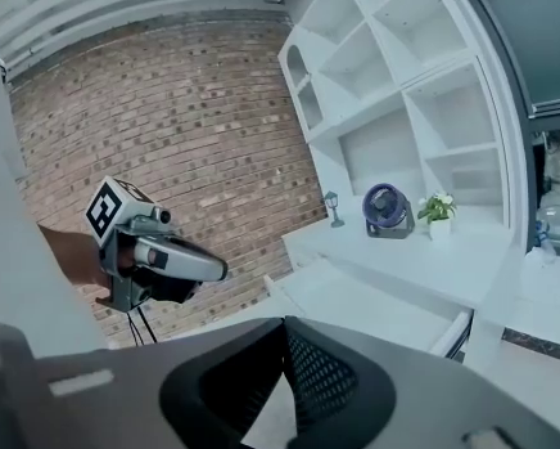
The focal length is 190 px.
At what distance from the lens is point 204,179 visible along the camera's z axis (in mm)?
1095

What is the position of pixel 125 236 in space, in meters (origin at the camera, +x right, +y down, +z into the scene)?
(-0.177, 0.013, 0.191)

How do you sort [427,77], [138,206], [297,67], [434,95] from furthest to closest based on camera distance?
[297,67], [434,95], [427,77], [138,206]

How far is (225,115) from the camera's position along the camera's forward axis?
1.105 m

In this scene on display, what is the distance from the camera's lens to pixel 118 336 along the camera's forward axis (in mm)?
946

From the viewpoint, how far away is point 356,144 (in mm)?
1171

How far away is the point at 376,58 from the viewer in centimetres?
73.8

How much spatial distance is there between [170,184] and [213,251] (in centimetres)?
46.7

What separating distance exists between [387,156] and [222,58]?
1241 millimetres

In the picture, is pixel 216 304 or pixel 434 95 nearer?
pixel 434 95

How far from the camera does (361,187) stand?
127.0cm

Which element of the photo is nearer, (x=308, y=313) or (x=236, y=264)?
(x=308, y=313)

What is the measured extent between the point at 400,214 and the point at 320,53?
87.3 centimetres

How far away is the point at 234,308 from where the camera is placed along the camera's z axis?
120.7cm

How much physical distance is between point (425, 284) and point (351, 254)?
301 mm

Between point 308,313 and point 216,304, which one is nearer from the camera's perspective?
point 308,313

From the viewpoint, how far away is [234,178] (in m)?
1.157

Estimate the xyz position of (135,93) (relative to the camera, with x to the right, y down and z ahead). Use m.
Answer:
(-0.880, -0.791, 0.897)

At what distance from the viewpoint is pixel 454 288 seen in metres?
0.301

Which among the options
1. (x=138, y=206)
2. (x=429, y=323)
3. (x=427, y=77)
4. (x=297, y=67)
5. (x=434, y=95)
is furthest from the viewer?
(x=297, y=67)

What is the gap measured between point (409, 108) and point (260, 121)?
0.902 m

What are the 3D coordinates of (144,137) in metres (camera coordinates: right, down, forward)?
(-0.787, -0.504, 0.951)

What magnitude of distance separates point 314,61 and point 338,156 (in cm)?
60.8
